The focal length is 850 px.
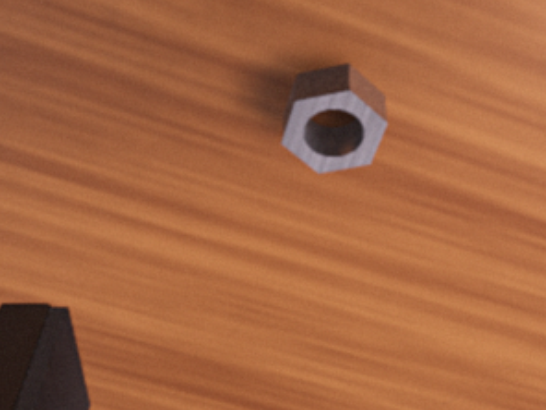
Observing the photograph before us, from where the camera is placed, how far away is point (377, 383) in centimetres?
20.4

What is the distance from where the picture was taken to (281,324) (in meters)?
0.19

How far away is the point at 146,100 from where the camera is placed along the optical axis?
0.498 ft

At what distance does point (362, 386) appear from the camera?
0.20m

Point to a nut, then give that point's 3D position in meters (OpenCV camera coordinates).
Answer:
(342, 139), at (0.012, -0.012, 0.151)

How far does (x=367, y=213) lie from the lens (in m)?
0.17

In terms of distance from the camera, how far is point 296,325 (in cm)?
19.2
